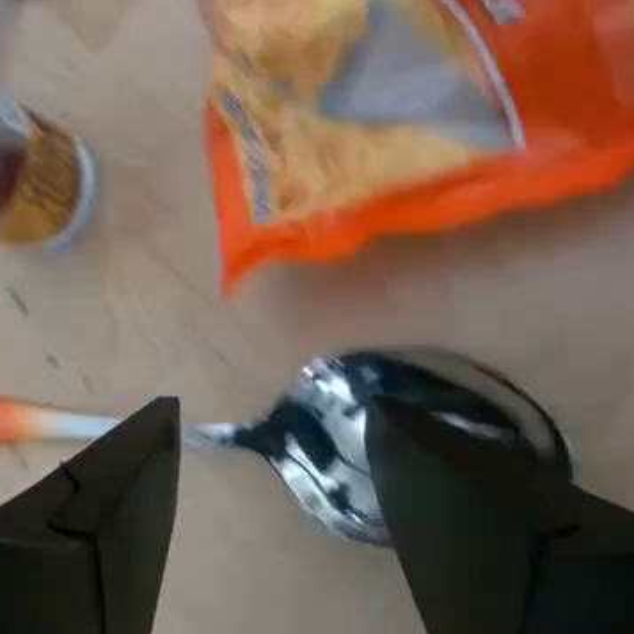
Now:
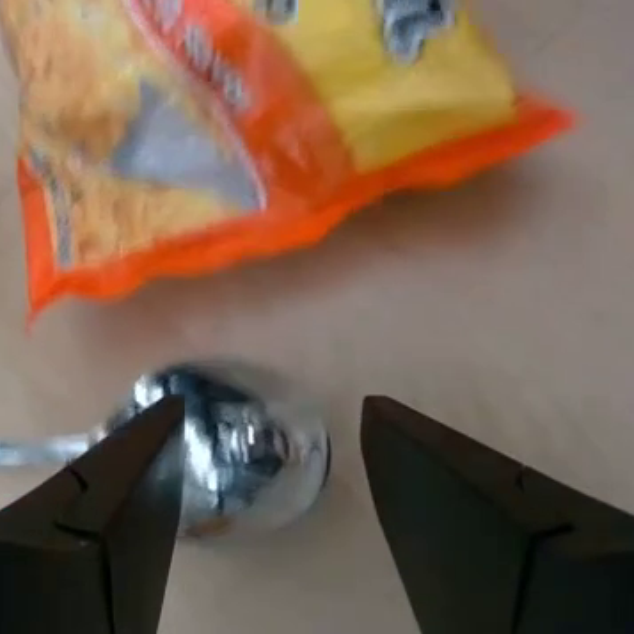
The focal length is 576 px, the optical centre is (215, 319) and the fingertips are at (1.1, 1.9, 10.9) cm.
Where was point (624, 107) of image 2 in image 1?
out of view
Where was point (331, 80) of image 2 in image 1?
out of view
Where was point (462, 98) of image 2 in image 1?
out of view
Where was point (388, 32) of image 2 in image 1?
out of view
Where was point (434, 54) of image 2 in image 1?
out of view
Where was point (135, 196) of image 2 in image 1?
[348, 138]
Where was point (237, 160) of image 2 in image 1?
[489, 87]
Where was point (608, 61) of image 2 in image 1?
out of view
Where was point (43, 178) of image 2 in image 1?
[234, 122]
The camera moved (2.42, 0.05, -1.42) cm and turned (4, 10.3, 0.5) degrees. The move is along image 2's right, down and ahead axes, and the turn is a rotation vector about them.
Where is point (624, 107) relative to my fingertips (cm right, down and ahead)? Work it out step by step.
Match in image 1: out of view, so can't triangulate
Estimated depth ≈ 12.0 cm
Right of the camera = (x - centre x) · depth / focal length = (624 - 215) · 12.0 / 576 = 8.5 cm
Down from the camera = (y - centre y) · depth / focal length = (107 - 319) · 12.0 / 576 = -4.4 cm
From the fingertips = (right, down, depth) - fingertips = (8.5, -4.4, 12.0) - (1.1, 1.9, 10.9) = (7.4, -6.3, 1.1) cm
Between the fingers? no
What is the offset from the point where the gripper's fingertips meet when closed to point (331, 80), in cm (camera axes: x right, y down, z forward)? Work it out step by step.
Match in image 1: out of view, so can't triangulate
Estimated depth ≈ 11.2 cm
Right of the camera = (x - centre x) · depth / focal length = (331 - 215) · 11.2 / 576 = 2.3 cm
Down from the camera = (y - centre y) · depth / focal length = (80 - 319) · 11.2 / 576 = -4.6 cm
From the fingertips = (right, down, depth) - fingertips = (2.3, -4.6, 11.2) - (1.1, 1.9, 10.9) = (1.2, -6.5, 0.3) cm
Between the fingers? no
